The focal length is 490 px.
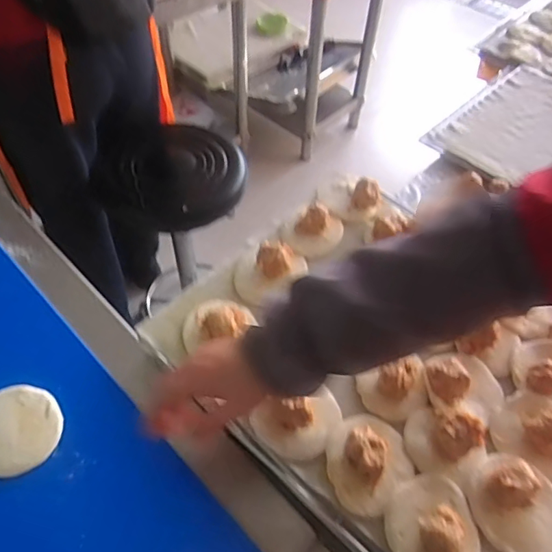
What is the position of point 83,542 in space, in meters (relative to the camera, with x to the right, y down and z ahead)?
(-0.179, 0.249, 0.478)

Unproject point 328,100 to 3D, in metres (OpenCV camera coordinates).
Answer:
(0.226, -0.755, 2.077)

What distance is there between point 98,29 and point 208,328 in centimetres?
60.4

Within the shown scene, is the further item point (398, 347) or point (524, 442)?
point (524, 442)

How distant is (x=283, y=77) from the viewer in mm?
2197

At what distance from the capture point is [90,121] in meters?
0.940

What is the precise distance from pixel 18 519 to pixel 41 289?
10.77 inches

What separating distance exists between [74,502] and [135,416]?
0.095 metres

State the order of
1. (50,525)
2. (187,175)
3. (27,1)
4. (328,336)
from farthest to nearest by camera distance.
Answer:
1. (187,175)
2. (27,1)
3. (50,525)
4. (328,336)

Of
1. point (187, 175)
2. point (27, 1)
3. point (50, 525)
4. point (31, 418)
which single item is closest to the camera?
point (50, 525)

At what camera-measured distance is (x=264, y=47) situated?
7.214 ft

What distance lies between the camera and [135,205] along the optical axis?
0.998 metres

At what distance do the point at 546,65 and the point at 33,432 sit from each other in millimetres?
1202

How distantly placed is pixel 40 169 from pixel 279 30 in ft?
5.438

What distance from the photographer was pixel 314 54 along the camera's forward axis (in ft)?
5.896

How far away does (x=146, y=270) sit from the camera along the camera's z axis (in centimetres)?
156.5

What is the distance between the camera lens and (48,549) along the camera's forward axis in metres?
0.472

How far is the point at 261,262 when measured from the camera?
2.001ft

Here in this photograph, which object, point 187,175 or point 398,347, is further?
point 187,175

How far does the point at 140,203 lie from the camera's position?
3.308 feet

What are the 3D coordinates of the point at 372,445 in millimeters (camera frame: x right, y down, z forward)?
(94, 163, 474)

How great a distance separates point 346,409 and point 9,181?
2.799ft

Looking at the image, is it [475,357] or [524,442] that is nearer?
[524,442]
